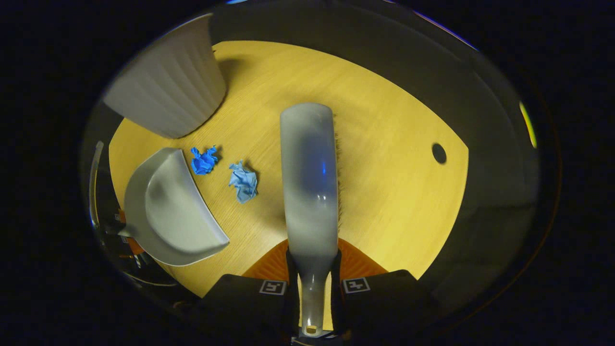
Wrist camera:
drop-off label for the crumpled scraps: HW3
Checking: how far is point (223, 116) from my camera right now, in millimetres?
About 227 millimetres
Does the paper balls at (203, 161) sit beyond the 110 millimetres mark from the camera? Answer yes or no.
Yes
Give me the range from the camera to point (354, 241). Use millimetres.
About 205 millimetres
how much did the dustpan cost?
i can't tell what the dustpan cost from a photo.
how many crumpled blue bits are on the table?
there are two crumpled blue bits on the table.
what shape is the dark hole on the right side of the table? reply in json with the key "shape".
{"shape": "round"}
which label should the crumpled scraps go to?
the crumpled scraps should go to HW3.
